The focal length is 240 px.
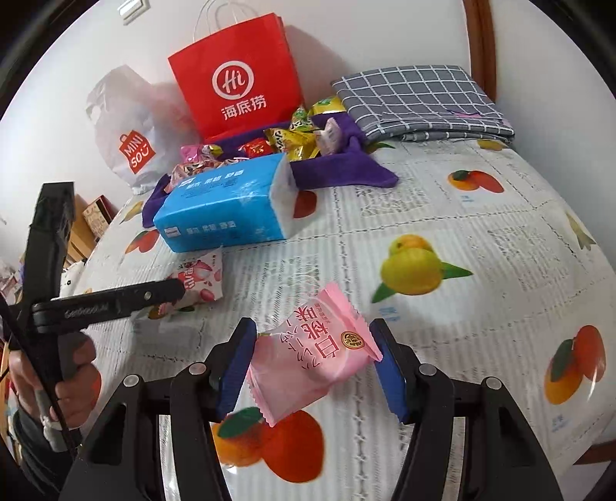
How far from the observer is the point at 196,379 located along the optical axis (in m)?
0.067

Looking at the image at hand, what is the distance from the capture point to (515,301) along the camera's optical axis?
0.134 meters

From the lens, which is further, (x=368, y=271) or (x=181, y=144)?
(x=181, y=144)

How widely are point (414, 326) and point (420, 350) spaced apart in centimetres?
1.8

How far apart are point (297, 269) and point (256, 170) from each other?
10.7 cm

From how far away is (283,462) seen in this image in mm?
108

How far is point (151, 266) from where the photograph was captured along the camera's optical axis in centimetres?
26.2

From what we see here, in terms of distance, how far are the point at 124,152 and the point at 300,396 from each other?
0.617 metres

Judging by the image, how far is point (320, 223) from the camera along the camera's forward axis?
0.784 ft

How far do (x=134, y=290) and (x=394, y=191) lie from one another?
266mm

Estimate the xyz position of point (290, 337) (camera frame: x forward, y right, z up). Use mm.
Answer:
(111, -11, -37)

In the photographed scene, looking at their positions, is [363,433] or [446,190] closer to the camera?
[363,433]

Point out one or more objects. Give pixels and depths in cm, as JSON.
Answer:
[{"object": "red paper bag", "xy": [239, 77], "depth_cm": 32.9}, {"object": "pink packet", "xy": [314, 357], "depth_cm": 10.4}]

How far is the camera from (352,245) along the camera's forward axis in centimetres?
21.1

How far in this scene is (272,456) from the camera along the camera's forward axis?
0.111 meters

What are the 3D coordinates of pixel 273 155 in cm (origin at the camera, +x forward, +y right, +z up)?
(24.1, -4.4, 11.7)

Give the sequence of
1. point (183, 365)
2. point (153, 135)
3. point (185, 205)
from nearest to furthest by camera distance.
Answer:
point (183, 365), point (185, 205), point (153, 135)

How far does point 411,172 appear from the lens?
0.883ft
